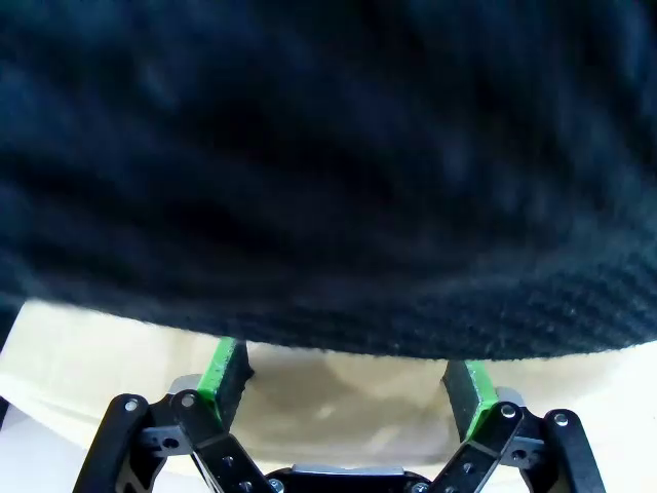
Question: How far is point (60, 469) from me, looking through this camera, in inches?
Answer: 7.5

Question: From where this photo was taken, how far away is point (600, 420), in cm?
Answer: 20.7

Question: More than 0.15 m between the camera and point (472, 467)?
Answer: no

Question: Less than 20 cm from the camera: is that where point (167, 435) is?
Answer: yes

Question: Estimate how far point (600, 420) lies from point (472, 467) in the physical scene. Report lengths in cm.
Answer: 21.8

